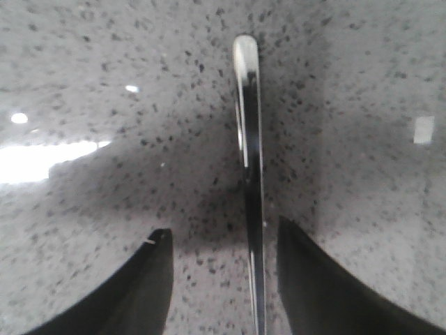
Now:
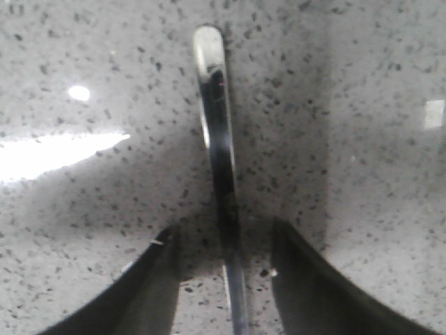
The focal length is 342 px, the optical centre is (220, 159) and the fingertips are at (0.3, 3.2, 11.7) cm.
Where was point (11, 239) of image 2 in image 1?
[59, 218]
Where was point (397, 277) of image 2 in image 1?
[399, 265]
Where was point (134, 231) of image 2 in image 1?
[168, 214]
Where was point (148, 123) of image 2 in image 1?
[189, 116]
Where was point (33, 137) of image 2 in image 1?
[88, 125]
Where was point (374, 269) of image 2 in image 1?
[378, 256]
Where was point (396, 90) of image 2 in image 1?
[401, 95]
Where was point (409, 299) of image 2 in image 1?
[408, 286]
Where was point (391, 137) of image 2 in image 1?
[397, 136]
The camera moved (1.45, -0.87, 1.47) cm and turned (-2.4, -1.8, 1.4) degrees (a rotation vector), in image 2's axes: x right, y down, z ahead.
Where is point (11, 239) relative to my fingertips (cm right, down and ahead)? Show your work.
In image 1: (59, 218)
Lens distortion: small
With the camera's turn undone = (59, 218) rotated by (2.4, 1.8, -1.4) degrees = (74, 206)
Parallax in x = 74 - 11 = 63 px
Pixels from centre = 74 - 220 = -146 px
Depth = (focal length * move right - pixels from centre * move ahead) / parallax = (342 * 1.45 - (-146) * 1.47) / 63 = (495.9 - (-214.62)) / 63 = 710.52 / 63 = 11.3 cm
Right of the camera = (x - centre x) * depth / focal length = (11 - 220) * 11.3 / 342 = -6.9 cm
Down from the camera = (y - centre y) * depth / focal length = (239 - 159) * 11.3 / 342 = 2.6 cm
From the fingertips = (right, down, depth) - fingertips = (-6.9, 2.6, 11.3) - (0.3, 3.2, 11.7) = (-7.2, -0.6, -0.4) cm
Between the fingers? no
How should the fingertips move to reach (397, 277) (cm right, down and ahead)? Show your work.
In image 1: (399, 265)
Lens distortion: small
With the camera's turn undone = (399, 265) rotated by (2.4, 1.8, -1.4) degrees = (413, 247)
Parallax in y = 247 - 277 = -30 px
Pixels from centre = 247 - 159 = 88 px
Depth = (focal length * move down - pixels from centre * move ahead) / parallax = (342 * (-0.87) - 88 * 1.47) / (-30) = (-297.54 - 129.36) / (-30) = -426.9 / (-30) = 14.2 cm
Right of the camera ~ 7.2 cm
Down from the camera ~ 4.8 cm
From the fingertips = (right, down, depth) - fingertips = (7.2, 4.8, 14.2) - (0.3, 3.2, 11.7) = (6.9, 1.6, 2.5) cm
Between the fingers? no
